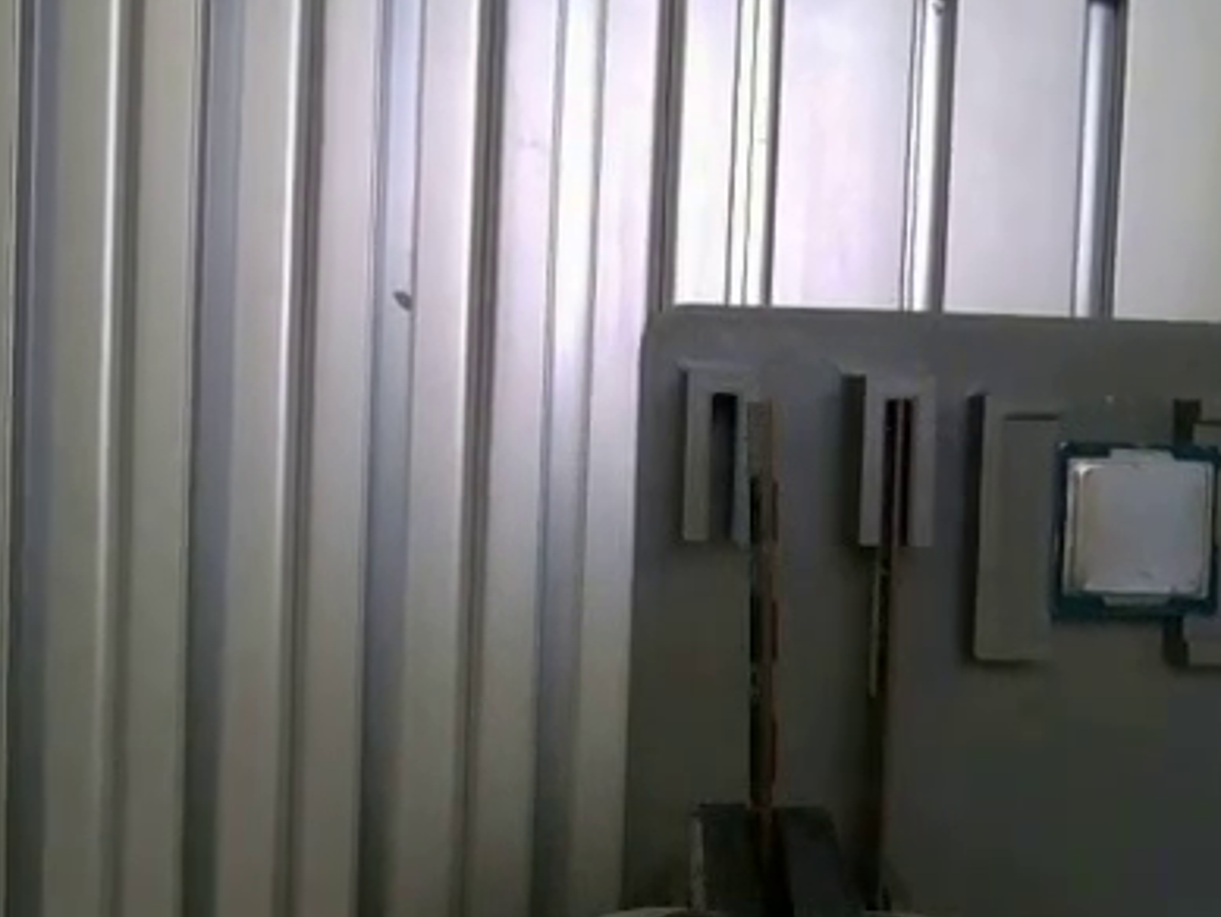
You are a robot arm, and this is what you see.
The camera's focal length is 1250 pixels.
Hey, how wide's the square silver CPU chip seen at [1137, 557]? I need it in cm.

Best guess: 3.3 cm.

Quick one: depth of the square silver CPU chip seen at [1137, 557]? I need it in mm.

The depth is 266 mm.

